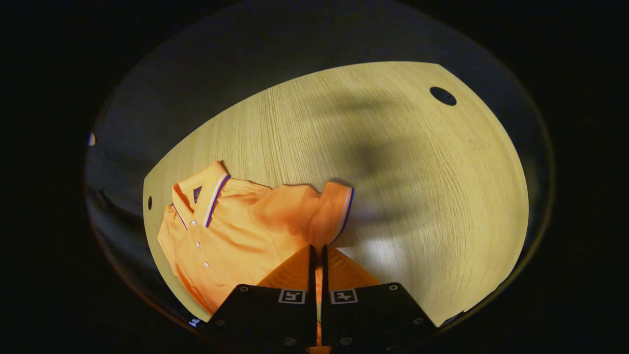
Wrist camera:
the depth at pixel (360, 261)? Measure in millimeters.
152

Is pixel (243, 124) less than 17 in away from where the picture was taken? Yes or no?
Yes.

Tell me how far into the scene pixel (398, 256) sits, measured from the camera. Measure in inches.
5.6

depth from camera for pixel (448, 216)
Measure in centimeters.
13.6

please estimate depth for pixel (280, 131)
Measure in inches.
8.6

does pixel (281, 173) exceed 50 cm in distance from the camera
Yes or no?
No.

